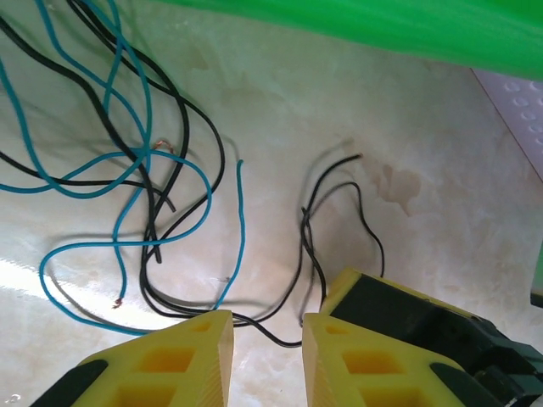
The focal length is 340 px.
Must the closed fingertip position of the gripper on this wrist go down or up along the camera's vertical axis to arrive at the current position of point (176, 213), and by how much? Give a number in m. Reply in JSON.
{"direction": "up", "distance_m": 0.031}

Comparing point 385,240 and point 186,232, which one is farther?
point 385,240

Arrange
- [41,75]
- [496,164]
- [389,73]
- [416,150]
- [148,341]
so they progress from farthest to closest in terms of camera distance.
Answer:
[496,164] > [416,150] > [389,73] > [41,75] > [148,341]

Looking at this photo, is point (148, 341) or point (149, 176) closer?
point (148, 341)

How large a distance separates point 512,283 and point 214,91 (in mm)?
326

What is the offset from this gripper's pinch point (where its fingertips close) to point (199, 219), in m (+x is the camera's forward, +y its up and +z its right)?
(0.071, 0.028, -0.033)

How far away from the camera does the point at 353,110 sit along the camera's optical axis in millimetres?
189

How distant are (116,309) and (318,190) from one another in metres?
0.121

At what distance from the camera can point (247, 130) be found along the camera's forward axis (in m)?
0.165

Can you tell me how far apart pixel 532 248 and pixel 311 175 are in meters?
0.263

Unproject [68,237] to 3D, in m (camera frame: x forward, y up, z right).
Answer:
(0.142, -0.013, -0.085)

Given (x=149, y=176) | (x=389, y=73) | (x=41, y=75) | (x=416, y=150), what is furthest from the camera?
(x=416, y=150)

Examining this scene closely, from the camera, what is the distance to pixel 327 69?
176 mm

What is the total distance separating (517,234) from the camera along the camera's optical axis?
29.4 cm

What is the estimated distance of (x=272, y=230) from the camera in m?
0.184

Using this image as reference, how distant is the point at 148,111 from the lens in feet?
0.471

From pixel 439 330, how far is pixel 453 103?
0.528 ft

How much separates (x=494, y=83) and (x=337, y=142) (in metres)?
0.124

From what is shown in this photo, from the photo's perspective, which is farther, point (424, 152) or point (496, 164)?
point (496, 164)

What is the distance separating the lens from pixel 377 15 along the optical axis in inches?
2.80

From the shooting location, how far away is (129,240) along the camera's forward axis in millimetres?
153

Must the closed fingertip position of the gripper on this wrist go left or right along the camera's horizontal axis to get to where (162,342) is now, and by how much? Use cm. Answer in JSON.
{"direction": "left", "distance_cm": 2.3}

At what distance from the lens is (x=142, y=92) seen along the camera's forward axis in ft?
0.464

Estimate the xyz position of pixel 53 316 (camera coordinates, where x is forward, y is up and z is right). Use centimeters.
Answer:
(14.6, -4.9, -9.4)

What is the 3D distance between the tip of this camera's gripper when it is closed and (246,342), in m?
0.110

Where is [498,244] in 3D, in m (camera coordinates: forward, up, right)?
(0.285, -0.033, 0.201)

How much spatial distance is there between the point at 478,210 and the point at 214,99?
0.744 feet
